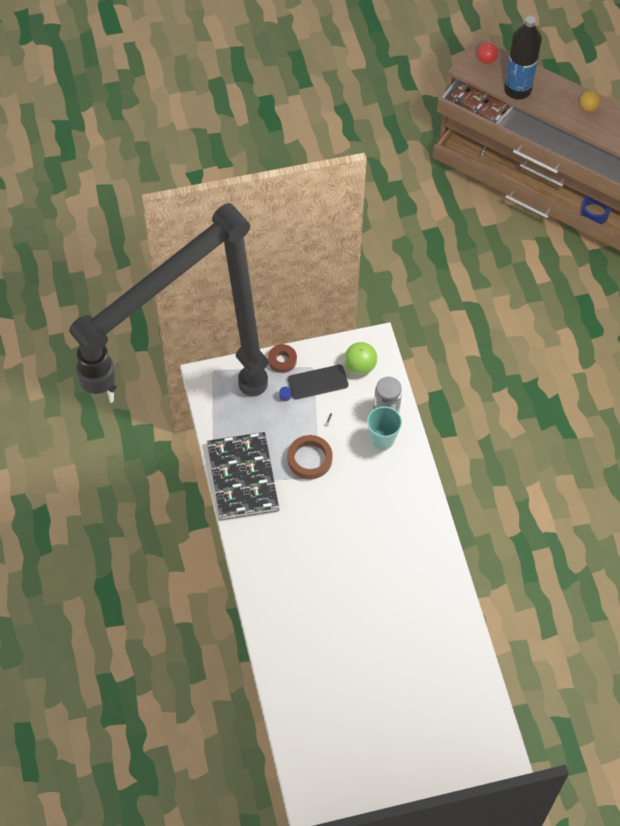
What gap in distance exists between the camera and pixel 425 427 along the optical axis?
16.246 feet

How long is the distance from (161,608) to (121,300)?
1578 millimetres

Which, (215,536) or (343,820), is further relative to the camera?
(215,536)

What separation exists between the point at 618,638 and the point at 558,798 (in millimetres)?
509

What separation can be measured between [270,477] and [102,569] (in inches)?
42.46

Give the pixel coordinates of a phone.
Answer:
(318, 381)

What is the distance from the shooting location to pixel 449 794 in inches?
125.63

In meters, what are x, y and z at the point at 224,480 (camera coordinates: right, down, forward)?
(-0.201, 0.159, 3.809)

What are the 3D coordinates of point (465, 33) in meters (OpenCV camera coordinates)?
(0.553, -1.352, 5.732)

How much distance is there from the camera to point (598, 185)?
495.3 centimetres

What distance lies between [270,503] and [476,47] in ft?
6.692

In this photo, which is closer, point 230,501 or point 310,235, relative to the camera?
point 230,501

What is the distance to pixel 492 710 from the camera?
140.01 inches

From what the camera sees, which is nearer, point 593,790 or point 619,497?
point 593,790

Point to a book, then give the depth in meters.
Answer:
(242, 476), 3.815 meters

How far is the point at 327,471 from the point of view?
383.6 cm

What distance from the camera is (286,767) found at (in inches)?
137.36

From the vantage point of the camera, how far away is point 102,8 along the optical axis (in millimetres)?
5773

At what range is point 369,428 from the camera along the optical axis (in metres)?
3.802
